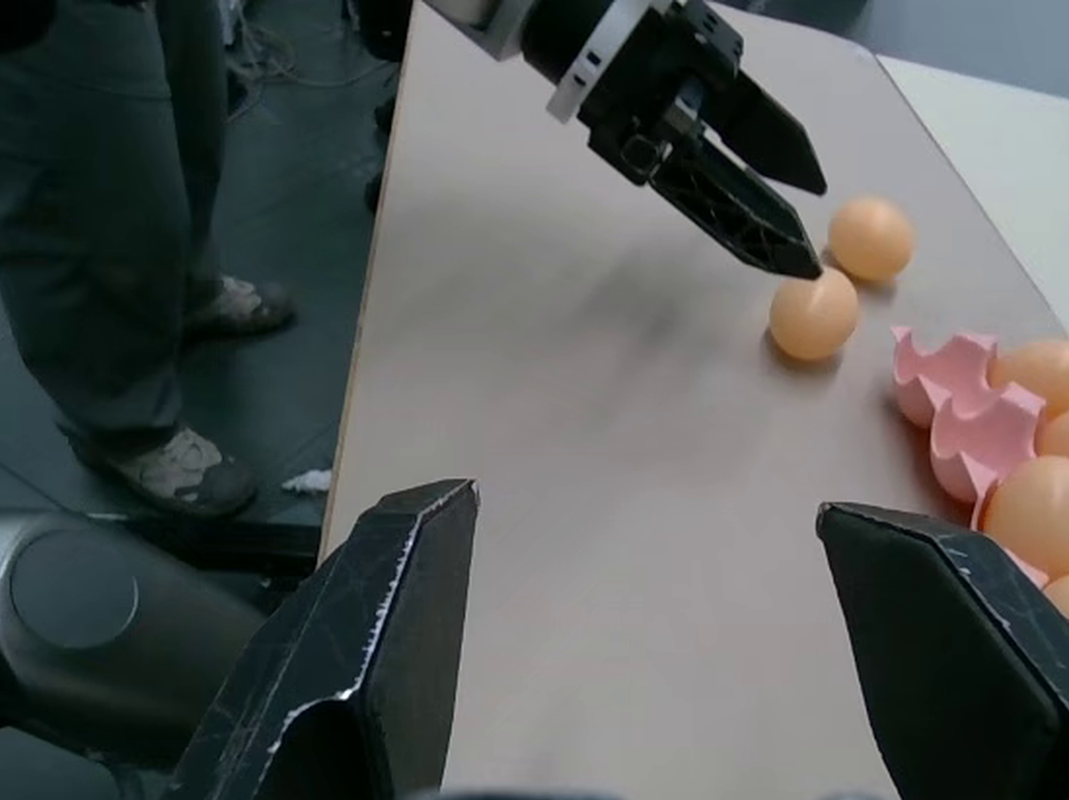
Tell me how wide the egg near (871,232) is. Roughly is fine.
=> 4 centimeters
